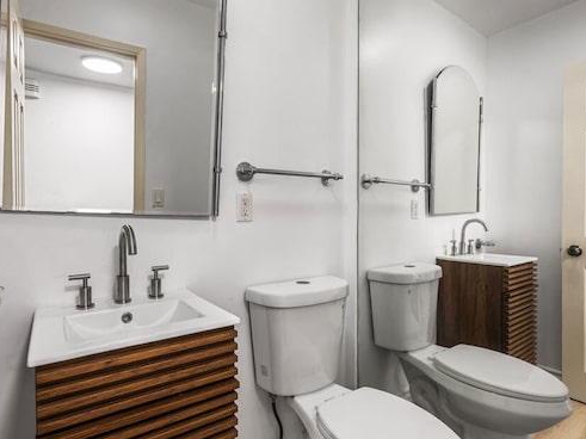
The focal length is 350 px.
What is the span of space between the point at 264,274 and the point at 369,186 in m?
0.73

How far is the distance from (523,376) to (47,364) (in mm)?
1474

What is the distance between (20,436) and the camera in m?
0.94

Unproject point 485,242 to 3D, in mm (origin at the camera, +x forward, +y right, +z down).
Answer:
(1470, 768, 92)

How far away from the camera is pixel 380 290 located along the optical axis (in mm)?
1719

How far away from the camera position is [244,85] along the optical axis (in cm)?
140

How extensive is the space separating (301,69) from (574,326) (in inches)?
57.3

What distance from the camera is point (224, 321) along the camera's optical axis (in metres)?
0.93

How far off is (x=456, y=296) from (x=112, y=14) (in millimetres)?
1695

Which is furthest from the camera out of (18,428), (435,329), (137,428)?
(435,329)

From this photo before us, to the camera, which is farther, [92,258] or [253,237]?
[253,237]

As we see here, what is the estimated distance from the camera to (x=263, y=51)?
1454 millimetres

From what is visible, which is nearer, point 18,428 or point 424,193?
point 18,428

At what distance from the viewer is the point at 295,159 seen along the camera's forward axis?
1574 millimetres

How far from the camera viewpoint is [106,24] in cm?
110

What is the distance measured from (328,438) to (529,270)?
3.19 feet

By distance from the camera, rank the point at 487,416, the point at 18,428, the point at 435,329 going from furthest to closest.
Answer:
the point at 435,329
the point at 487,416
the point at 18,428

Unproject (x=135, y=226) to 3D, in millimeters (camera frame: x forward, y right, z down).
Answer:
(1142, -543, 22)

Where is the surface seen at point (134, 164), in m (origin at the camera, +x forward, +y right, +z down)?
(1.16, -0.56, -0.19)

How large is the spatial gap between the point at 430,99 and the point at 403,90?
5.4 inches

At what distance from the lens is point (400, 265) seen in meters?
1.68

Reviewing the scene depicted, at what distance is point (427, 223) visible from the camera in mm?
1629

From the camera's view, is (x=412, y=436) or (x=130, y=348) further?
(x=412, y=436)
